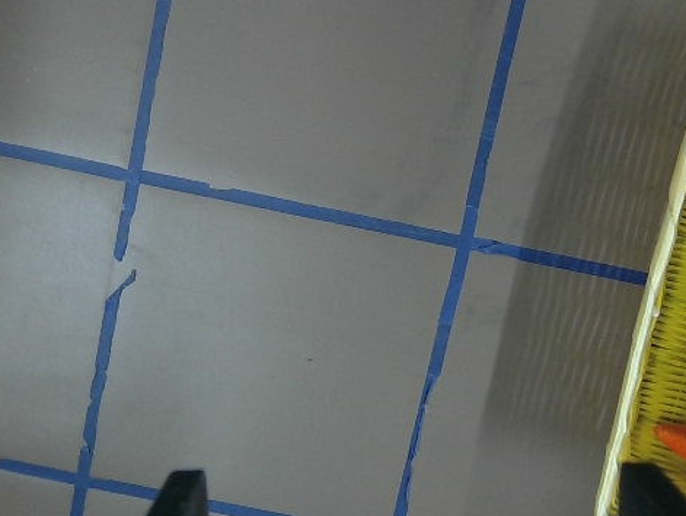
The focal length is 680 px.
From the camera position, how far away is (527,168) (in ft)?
1.553

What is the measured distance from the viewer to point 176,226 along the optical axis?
1.604ft

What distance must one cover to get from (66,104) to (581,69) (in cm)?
36.2

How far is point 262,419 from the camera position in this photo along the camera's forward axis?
20.00 inches

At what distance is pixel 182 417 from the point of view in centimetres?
51.0

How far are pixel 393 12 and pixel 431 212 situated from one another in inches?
5.54

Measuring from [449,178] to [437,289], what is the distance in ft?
0.263

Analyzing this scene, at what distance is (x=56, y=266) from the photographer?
0.497m

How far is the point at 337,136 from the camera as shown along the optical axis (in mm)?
475

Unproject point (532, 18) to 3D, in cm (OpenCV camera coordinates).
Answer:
(13.0, -16.5, 45.8)

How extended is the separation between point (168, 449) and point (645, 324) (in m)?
0.349

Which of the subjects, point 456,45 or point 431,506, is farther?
point 431,506

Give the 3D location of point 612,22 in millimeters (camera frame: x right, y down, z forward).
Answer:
(185, -162, 456)

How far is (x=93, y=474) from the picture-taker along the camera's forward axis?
0.520 metres

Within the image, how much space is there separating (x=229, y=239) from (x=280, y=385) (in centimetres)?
11.4

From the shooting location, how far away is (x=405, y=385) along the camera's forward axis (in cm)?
50.0

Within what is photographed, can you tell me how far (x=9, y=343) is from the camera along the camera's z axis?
507mm

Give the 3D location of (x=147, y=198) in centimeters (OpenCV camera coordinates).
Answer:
(-14.0, -4.2, 48.7)

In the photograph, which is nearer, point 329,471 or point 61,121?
point 61,121

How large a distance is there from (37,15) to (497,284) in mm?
376

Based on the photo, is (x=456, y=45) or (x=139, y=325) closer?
(x=456, y=45)
